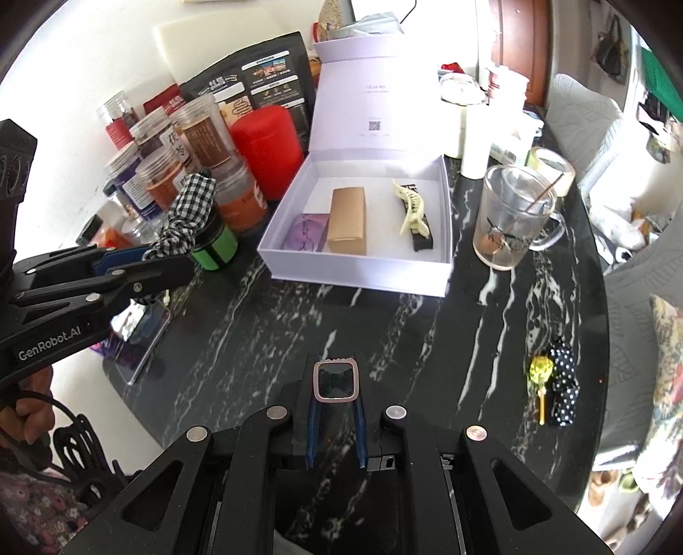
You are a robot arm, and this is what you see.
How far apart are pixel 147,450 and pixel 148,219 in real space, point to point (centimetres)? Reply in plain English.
That's roughly 33.8 cm.

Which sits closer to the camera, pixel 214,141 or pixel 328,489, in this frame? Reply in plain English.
Closer: pixel 328,489

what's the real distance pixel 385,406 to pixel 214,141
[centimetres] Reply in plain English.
Roughly 36.0 cm in a straight line.

